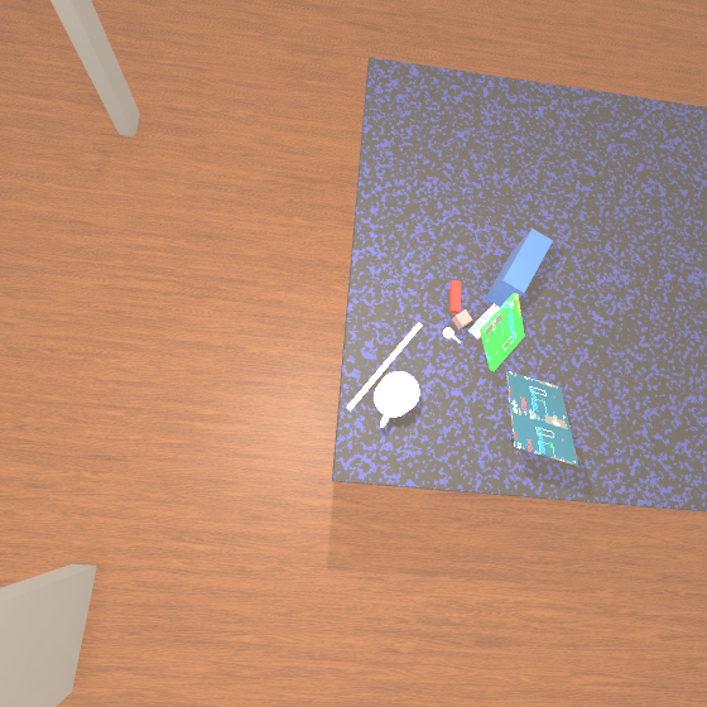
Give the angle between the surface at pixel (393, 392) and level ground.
0°
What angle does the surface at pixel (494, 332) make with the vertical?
37°
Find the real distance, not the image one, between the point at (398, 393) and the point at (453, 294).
0.287 metres
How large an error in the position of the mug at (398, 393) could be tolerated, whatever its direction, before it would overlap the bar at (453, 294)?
0.217 metres
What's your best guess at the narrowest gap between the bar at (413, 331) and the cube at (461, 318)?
0.079 metres
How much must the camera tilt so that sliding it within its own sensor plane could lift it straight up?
74°
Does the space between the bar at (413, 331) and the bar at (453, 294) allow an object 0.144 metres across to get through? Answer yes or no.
no
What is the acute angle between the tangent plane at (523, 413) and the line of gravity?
56°
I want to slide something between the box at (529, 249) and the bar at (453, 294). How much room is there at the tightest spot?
0.068 metres
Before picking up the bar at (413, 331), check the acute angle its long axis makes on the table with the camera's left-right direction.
50°
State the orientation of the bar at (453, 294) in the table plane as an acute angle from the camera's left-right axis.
86°
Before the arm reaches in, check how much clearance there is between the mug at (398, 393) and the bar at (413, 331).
0.011 metres
